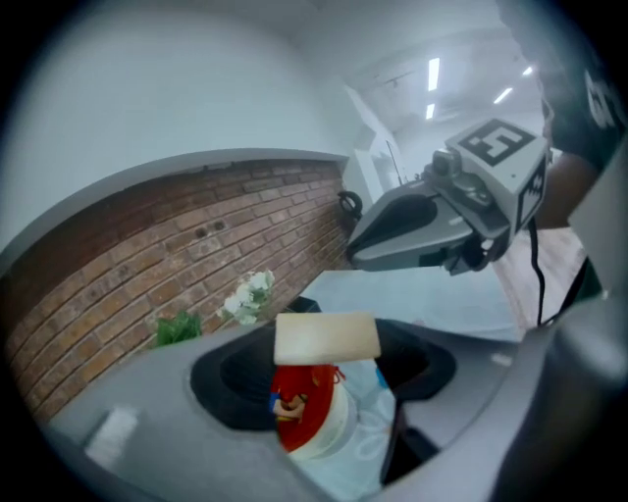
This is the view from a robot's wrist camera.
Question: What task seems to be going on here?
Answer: A gripper seems to be picking up or placing a block at a round container.

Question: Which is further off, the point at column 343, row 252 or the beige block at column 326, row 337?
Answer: point at column 343, row 252

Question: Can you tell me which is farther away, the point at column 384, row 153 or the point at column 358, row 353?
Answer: point at column 384, row 153

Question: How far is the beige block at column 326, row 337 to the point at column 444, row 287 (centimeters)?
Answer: 50.0

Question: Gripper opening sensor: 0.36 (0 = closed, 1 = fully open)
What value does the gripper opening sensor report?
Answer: The gripper opening sensor reports 0.36.

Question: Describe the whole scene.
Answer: A fisheye view shows a gripper with dark pads in the foreground, with a cream-coloured block between them and a round white container with red contents below. Another grey gripper with a black-and-white square marker on it is at the right. Behind them are a light-coloured table, a brick wall, white flowers with green leaves, and ceiling lights.

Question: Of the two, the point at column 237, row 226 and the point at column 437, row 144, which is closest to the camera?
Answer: point at column 237, row 226

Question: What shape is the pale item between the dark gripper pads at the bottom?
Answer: Rectangular block

